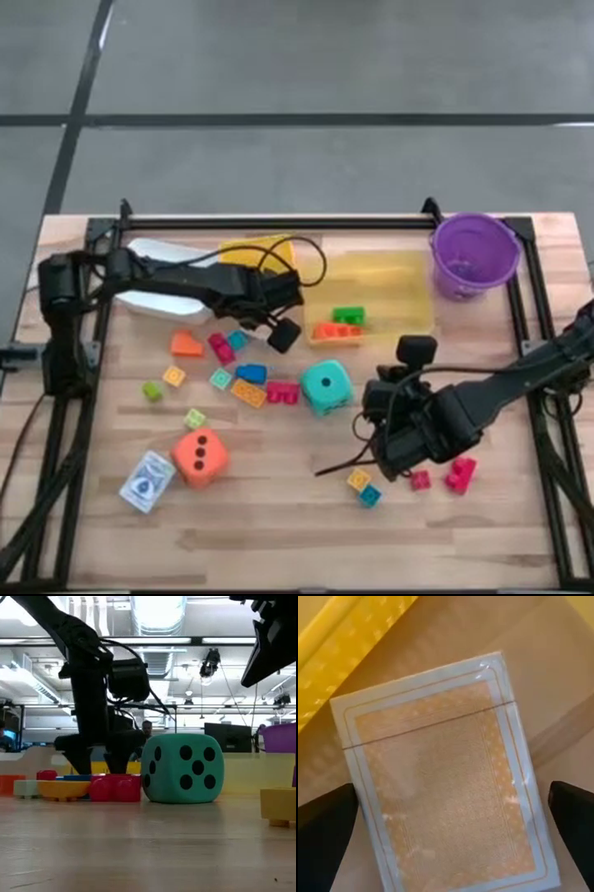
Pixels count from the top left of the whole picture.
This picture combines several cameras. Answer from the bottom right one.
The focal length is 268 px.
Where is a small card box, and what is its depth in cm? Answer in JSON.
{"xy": [440, 777], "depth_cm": 9.9}
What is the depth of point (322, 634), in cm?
6.1
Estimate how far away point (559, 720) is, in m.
0.114
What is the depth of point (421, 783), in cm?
10.0
